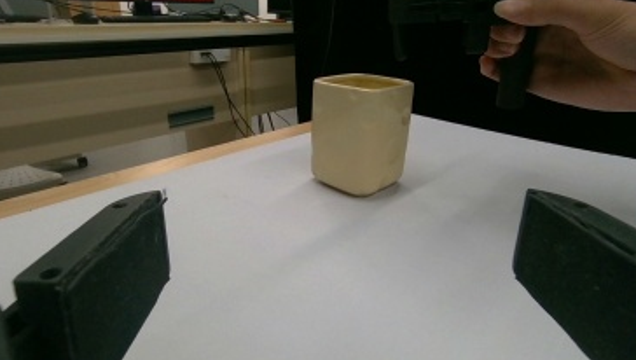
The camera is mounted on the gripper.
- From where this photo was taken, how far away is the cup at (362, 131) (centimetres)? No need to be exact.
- Somewhere near 35cm.
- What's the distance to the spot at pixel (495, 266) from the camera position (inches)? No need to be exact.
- 11in.
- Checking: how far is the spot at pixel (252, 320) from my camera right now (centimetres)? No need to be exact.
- Roughly 23cm.
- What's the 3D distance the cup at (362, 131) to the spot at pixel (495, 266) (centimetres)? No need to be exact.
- It comes to 16cm.
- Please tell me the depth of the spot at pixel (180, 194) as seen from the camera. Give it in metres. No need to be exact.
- 0.38m or so.
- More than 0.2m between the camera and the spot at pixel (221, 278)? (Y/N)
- Y
